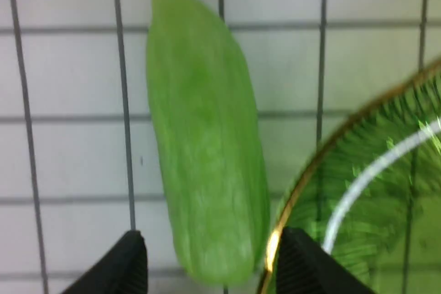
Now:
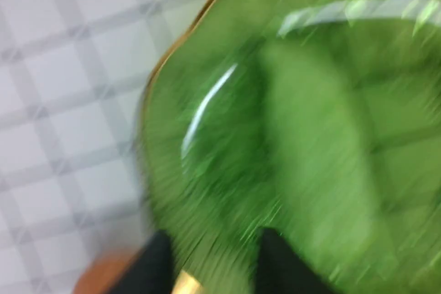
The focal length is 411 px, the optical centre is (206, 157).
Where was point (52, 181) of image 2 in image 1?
[113, 211]
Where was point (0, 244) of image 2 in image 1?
[16, 271]
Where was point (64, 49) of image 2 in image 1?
hidden
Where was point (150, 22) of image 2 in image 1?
[303, 59]
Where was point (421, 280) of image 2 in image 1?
out of view
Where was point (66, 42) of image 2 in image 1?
hidden
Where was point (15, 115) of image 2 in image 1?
[91, 119]
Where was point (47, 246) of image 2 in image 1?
hidden
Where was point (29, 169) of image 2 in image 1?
[87, 190]
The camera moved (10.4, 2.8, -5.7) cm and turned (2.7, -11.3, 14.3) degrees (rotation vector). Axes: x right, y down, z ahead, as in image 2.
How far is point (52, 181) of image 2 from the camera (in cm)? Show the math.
Match in image 1: (113, 211)
Lens distortion: small
With the camera's turn undone = (113, 211) rotated by (-2.7, 11.3, -14.3) degrees = (213, 240)
Shift in x = 213 − 52 = 161 px
Pixels from centre = 213 − 206 = 7 px
Depth = (focal length × move right − pixels from centre × move ahead) / shift = (411 × 10.4 − 7 × (-5.7)) / 161 = (4274.4 − (-39.9)) / 161 = 4314.3 / 161 = 26.8 cm
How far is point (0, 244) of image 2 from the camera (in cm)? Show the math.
Match in image 1: (16, 271)
Lens distortion: small
With the camera's turn undone = (16, 271) rotated by (-2.7, 11.3, -14.3) degrees = (138, 316)
Shift in x = 138 − 0 = 138 px
Pixels from centre = 138 − 206 = -68 px
Depth = (focal length × move right − pixels from centre × move ahead) / shift = (411 × 10.4 − (-68) × (-5.7)) / 138 = (4274.4 − 387.6) / 138 = 3886.8 / 138 = 28.2 cm
